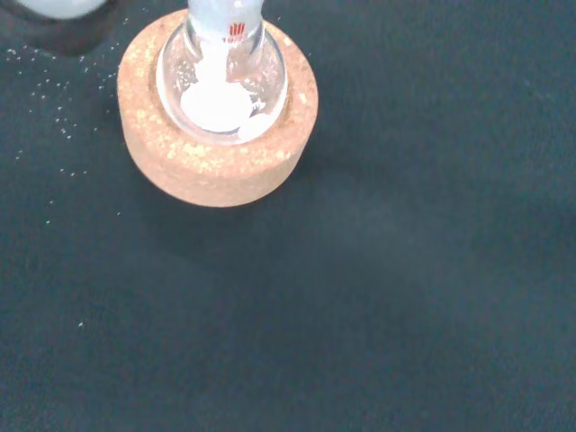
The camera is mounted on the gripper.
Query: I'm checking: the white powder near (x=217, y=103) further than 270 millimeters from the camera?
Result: No.
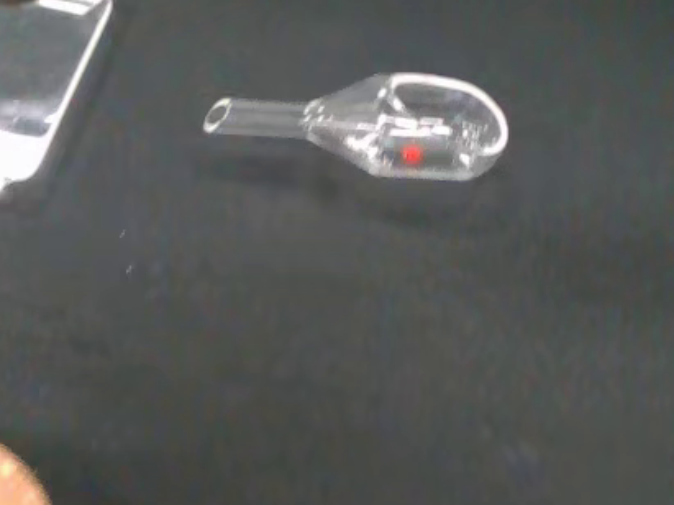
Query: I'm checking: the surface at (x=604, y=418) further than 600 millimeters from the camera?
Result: No.
